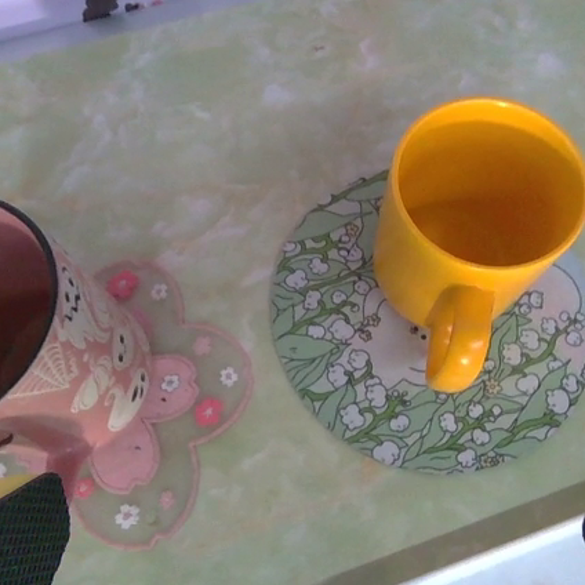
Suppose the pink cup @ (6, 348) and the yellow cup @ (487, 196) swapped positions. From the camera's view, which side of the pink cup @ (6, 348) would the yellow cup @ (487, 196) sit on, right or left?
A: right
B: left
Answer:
B
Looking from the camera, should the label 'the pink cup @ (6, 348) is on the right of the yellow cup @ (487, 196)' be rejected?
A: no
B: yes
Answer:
B
